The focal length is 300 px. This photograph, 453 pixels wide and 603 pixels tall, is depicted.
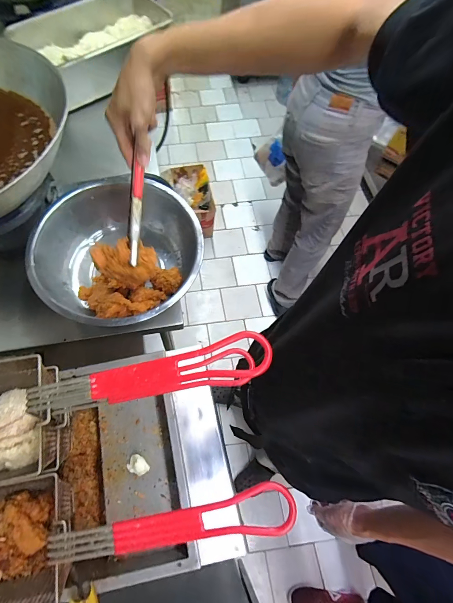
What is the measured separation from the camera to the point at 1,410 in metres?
0.456

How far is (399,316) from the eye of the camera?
0.236 meters

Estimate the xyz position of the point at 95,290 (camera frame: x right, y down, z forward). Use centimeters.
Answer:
(-30.8, -2.5, 67.1)

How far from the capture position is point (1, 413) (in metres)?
0.455

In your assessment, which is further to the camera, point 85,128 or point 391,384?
point 85,128

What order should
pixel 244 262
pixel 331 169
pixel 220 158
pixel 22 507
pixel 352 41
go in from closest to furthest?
pixel 352 41
pixel 22 507
pixel 331 169
pixel 244 262
pixel 220 158

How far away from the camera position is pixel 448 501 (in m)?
0.229

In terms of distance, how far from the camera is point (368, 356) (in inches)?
10.25

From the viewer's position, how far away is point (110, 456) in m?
0.633

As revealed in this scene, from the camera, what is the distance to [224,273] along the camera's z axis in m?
1.805

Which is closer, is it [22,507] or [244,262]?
[22,507]

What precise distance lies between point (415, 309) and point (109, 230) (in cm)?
73.8

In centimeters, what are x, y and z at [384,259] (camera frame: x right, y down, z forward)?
(12.3, -3.2, 25.9)

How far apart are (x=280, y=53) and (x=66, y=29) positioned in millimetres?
1252

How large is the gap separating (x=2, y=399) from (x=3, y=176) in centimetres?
45.0

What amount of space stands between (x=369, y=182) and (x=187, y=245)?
1.614 m

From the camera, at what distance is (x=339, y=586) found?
4.007ft

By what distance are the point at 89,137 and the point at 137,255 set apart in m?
0.732

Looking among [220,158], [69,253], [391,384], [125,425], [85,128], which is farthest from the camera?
[220,158]

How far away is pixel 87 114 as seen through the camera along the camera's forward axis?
1.022 meters

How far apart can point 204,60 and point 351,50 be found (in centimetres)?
17.6

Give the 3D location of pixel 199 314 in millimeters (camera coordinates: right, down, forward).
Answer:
(-164, 74, 1676)

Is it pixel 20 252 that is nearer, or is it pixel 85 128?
pixel 20 252
